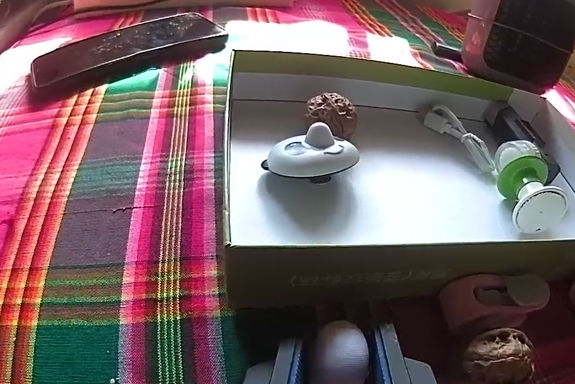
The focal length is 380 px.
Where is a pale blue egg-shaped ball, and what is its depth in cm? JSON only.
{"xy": [338, 357], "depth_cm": 10.8}
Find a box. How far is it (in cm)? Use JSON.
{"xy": [410, 220], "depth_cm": 18.2}
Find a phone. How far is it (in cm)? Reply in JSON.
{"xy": [187, 36], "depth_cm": 25.3}
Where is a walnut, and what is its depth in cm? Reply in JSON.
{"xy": [331, 109], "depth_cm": 19.2}
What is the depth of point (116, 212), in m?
0.152
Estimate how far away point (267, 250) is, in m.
0.109
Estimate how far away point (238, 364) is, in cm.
12.3
